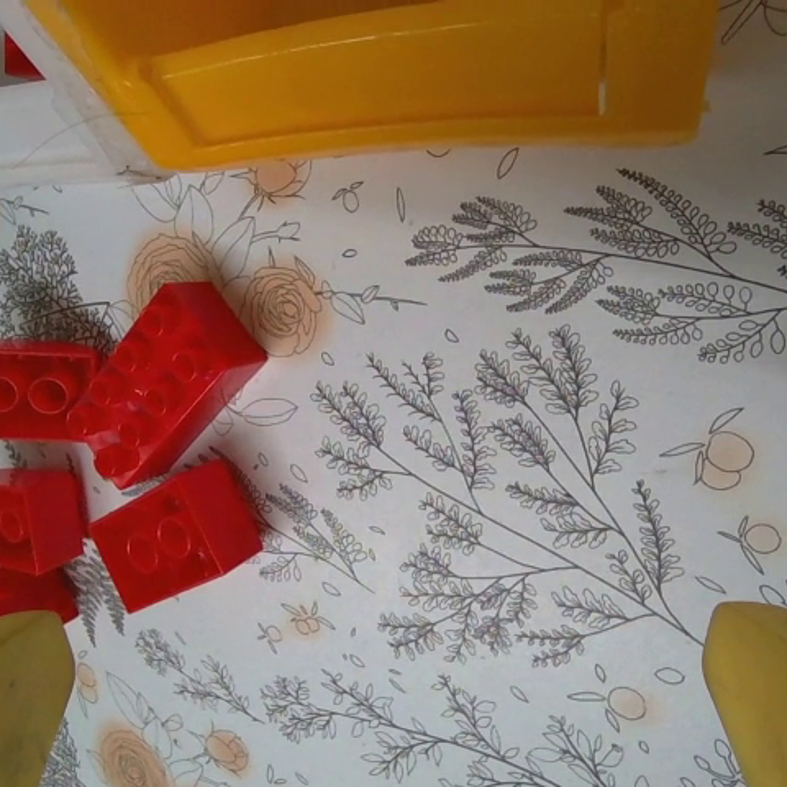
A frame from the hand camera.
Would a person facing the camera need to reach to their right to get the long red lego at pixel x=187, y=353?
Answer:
yes
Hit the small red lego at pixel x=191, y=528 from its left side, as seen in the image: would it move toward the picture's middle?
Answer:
yes
